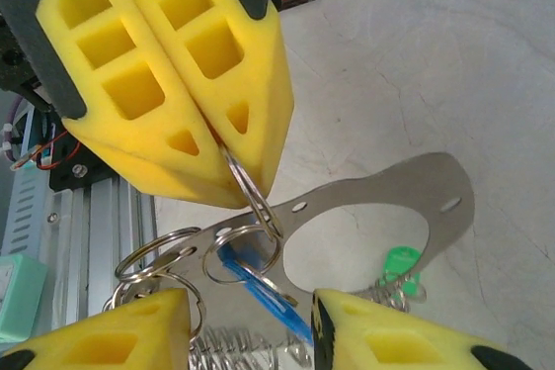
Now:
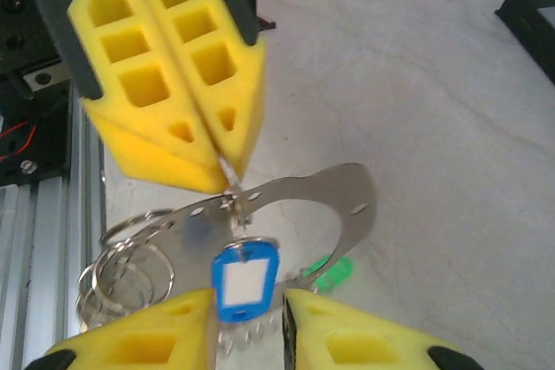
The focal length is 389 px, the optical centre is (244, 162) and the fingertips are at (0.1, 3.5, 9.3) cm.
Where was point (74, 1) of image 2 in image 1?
[41, 1]
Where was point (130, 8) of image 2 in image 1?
out of view
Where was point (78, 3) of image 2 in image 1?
[46, 3]
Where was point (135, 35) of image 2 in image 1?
[118, 29]
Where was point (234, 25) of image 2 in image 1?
out of view
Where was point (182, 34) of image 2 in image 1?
[172, 19]
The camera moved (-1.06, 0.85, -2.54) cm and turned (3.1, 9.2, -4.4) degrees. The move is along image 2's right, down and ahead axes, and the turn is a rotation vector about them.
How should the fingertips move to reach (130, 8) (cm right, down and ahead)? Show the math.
Same point in image 1: out of view, so can't triangulate
Estimated depth: about 10.1 cm
Right of the camera = (x - centre x) * depth / focal length = (130 - 244) * 10.1 / 389 = -3.0 cm
Down from the camera = (y - centre y) * depth / focal length = (8 - 162) * 10.1 / 389 = -4.0 cm
From the fingertips = (right, down, depth) - fingertips = (-3.0, -4.0, 10.1) - (0.1, 3.5, 9.3) = (-3.1, -7.5, 0.8) cm
Between the fingers? no
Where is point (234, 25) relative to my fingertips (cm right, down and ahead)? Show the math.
Same point in image 1: out of view, so can't triangulate
Estimated depth: about 10.4 cm
Right of the camera = (x - centre x) * depth / focal length = (234 - 244) * 10.4 / 389 = -0.3 cm
Down from the camera = (y - centre y) * depth / focal length = (25 - 162) * 10.4 / 389 = -3.7 cm
From the fingertips = (right, down, depth) - fingertips = (-0.3, -3.7, 10.4) - (0.1, 3.5, 9.3) = (-0.4, -7.2, 1.1) cm
Between the fingers? no
